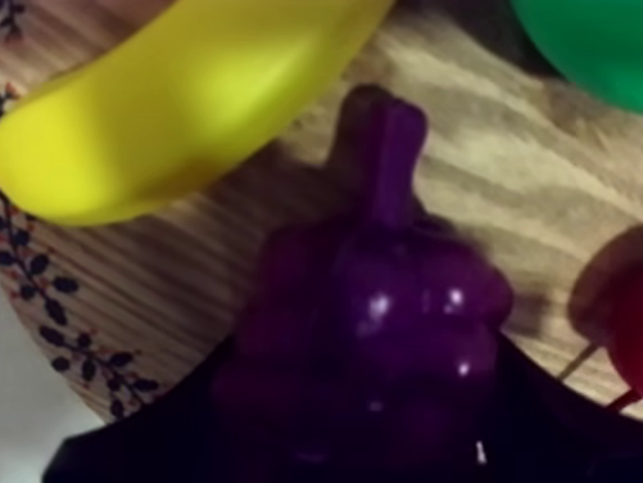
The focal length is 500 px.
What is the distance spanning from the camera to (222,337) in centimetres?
14.1

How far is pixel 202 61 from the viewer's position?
7.9cm

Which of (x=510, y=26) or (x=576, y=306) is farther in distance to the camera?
(x=576, y=306)

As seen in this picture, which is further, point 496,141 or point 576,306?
point 576,306

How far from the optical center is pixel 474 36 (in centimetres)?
11.1

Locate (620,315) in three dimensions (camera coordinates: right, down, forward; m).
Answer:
(0.087, 0.022, 0.125)

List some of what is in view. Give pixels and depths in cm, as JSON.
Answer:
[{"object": "banana", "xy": [163, 104], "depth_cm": 8.1}, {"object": "grapes", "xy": [368, 310], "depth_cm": 8.7}]

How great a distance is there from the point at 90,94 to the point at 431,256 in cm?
7.2

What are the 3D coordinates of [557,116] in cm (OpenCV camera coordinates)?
(6.3, -3.4, 11.9)

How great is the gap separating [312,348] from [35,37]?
101mm

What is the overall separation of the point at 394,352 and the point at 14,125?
9.0 centimetres

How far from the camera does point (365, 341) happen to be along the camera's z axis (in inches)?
3.44

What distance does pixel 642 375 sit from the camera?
115 millimetres

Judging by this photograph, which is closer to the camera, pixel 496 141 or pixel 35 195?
pixel 35 195

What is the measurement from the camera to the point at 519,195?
12.9 cm

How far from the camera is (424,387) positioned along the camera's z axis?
0.288 ft

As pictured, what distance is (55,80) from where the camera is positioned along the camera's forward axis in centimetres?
9.2
